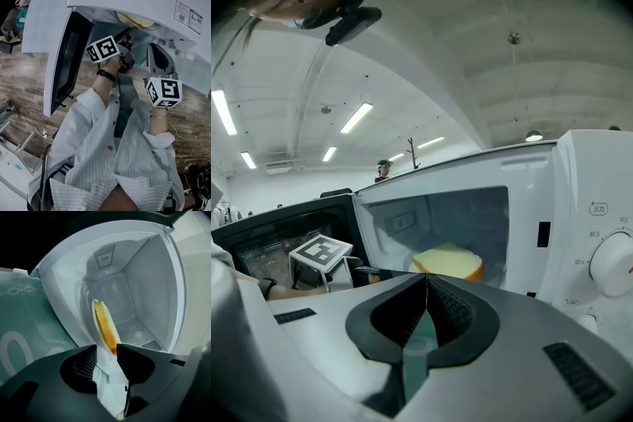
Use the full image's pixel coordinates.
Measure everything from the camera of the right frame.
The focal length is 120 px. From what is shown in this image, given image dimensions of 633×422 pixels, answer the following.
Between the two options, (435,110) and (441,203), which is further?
(435,110)

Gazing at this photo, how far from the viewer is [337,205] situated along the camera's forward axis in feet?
0.798

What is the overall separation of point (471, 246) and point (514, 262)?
0.249 meters

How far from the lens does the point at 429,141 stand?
4.586 metres

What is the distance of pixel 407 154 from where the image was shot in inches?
205.35

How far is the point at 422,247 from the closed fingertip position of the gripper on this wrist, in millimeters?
288

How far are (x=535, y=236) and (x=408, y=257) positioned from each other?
31.6cm

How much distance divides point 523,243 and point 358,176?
6.274 m

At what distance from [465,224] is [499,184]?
298mm

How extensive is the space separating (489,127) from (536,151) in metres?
4.850

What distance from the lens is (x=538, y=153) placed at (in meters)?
0.068

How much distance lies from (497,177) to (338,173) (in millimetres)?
6125

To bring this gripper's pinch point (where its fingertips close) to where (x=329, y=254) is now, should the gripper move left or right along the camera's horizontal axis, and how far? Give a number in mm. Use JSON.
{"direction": "left", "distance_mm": 118}

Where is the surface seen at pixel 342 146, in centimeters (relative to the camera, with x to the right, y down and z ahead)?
(-293.0, -234.6, 386.2)

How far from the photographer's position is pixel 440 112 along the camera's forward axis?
3044 millimetres

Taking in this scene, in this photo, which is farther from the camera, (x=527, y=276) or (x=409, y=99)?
(x=409, y=99)

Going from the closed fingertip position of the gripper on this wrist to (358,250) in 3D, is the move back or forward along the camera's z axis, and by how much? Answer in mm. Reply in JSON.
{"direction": "forward", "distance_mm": 168}

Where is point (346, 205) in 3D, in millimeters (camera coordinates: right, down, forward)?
(-168, -14, 256)

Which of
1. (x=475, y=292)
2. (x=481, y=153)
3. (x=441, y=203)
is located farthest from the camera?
(x=441, y=203)

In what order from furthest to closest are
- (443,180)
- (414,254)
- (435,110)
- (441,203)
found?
(435,110) → (441,203) → (414,254) → (443,180)

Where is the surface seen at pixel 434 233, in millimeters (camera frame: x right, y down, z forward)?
(45, 87, 468)

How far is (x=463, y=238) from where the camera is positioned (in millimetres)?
387

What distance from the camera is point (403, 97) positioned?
7.787 feet

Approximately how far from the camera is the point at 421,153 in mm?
5380

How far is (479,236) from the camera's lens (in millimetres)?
348

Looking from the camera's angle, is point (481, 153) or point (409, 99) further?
point (409, 99)

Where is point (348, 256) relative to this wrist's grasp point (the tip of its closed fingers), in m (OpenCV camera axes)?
(-0.096, 0.006, 0.038)
